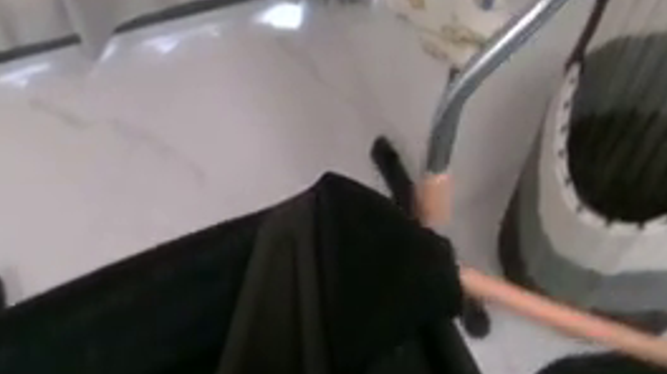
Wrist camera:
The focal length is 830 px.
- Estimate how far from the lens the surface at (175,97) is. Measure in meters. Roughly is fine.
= 1.6
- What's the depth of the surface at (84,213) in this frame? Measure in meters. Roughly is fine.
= 1.4
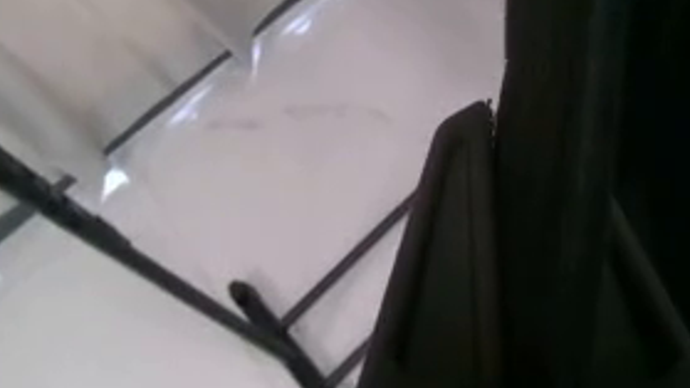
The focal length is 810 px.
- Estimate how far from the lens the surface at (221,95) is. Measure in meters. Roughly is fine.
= 1.7
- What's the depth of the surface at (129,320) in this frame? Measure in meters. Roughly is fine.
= 1.5
